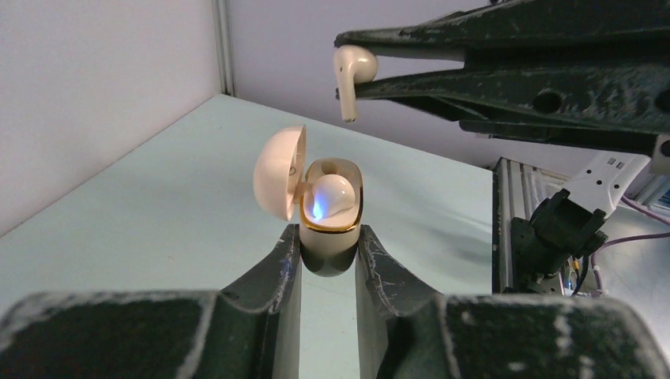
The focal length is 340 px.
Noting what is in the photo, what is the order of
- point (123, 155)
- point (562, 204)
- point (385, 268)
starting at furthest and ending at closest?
point (123, 155) > point (562, 204) > point (385, 268)

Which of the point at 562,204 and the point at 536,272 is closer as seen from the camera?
the point at 562,204

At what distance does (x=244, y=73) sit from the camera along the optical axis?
0.90 metres

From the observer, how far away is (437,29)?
12.6 centimetres

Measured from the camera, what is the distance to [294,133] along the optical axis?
128mm

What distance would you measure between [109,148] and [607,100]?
2.403 feet

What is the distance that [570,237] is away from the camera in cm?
46.0

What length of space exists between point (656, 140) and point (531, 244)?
0.46 m

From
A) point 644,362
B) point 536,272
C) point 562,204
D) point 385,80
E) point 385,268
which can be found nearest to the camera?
point 644,362

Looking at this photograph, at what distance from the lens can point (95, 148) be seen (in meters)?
0.60

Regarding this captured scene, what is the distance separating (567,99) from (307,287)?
0.43 meters

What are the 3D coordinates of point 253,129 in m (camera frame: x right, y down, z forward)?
(-0.192, -0.137, 0.776)

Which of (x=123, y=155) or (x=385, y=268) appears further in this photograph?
(x=123, y=155)

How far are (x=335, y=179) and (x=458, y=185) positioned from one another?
640 millimetres

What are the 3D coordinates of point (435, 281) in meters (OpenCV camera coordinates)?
(0.151, 0.141, 0.523)

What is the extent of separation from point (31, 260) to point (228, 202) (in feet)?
0.91

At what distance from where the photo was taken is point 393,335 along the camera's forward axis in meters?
0.05

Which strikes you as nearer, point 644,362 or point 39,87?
point 644,362

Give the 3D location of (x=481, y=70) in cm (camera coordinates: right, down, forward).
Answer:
(5.4, -4.5, 12.7)

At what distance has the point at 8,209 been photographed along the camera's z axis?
1.635 feet

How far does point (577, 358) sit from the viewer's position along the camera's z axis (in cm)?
3.3

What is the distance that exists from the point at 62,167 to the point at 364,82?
0.62m

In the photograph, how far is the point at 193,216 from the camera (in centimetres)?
56.2
